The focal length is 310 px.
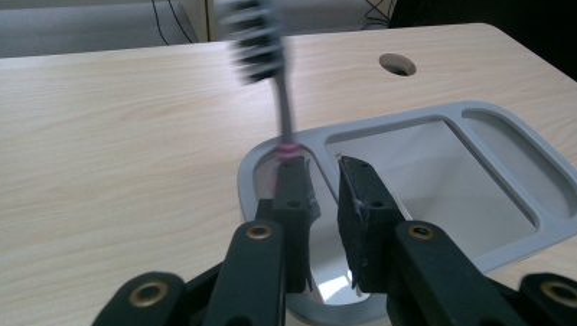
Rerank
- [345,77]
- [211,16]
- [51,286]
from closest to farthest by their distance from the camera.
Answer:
[51,286] < [345,77] < [211,16]

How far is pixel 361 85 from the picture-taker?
0.356 metres

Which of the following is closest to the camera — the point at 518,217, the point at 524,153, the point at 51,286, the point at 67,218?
the point at 518,217

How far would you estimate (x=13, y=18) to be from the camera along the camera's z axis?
138.0 cm

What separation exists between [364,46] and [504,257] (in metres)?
0.356

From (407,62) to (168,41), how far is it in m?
1.266

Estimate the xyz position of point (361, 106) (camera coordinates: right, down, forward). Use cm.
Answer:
(7.8, -6.1, 33.4)

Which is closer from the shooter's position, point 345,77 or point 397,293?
point 397,293

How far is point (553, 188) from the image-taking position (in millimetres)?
142

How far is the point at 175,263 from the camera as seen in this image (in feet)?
0.676

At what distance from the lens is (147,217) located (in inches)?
8.82

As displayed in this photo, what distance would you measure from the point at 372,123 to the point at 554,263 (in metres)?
0.217

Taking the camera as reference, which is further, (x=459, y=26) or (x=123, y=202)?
(x=459, y=26)

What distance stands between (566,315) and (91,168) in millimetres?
278

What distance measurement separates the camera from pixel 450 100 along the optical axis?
0.360m

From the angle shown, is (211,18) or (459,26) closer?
(459,26)

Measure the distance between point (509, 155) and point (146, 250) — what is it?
0.730ft

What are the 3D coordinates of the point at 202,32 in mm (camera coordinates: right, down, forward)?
(-388, -592, 1420)

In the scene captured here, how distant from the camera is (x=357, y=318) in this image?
0.290ft

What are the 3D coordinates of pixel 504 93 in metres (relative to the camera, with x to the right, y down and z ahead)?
(0.269, -0.087, 0.383)

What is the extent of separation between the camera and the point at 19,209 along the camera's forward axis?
21.7cm

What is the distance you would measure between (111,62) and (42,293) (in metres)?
0.235

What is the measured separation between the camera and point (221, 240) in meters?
0.219
